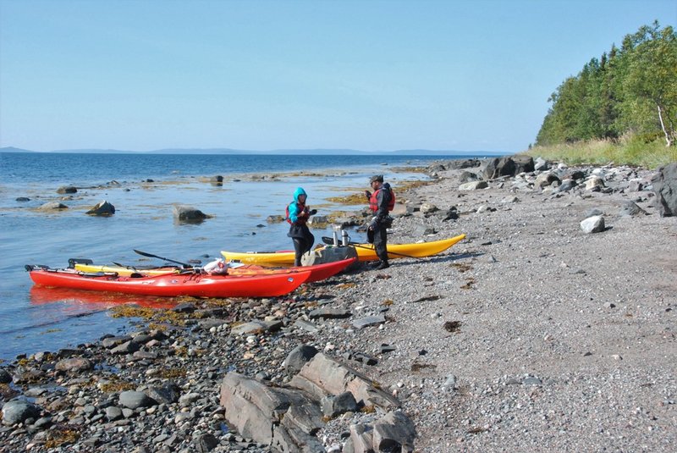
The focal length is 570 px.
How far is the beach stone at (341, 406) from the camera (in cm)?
600.8
